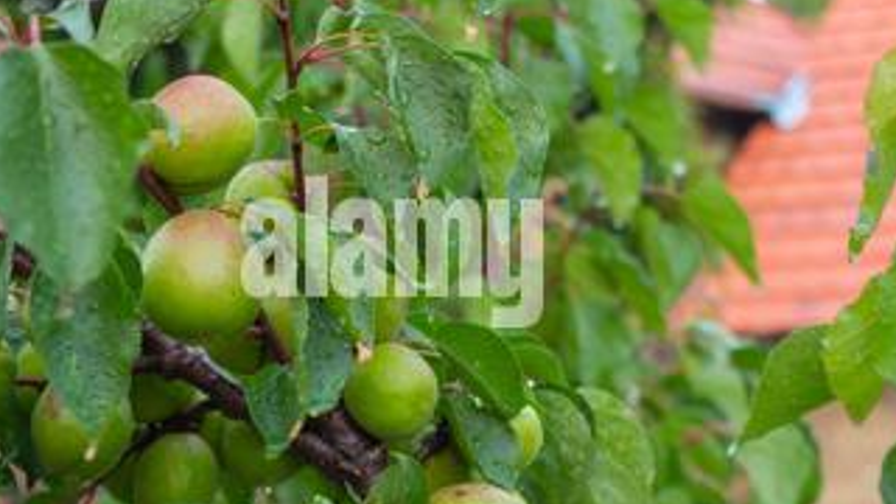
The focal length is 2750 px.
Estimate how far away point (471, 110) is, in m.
0.980
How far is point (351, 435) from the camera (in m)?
1.041
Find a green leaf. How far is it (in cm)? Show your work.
Pixel: (57, 152)
Edges: (37, 46), (82, 284)
Span in the image = √((82 − 37)² + (284 − 46)²) = 242 px
Real span ≈ 7.1 cm
Depth = focal length × real span ÷ span in the image = 2750 × 7.1 ÷ 242 = 80.7 cm
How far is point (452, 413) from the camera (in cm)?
104.9
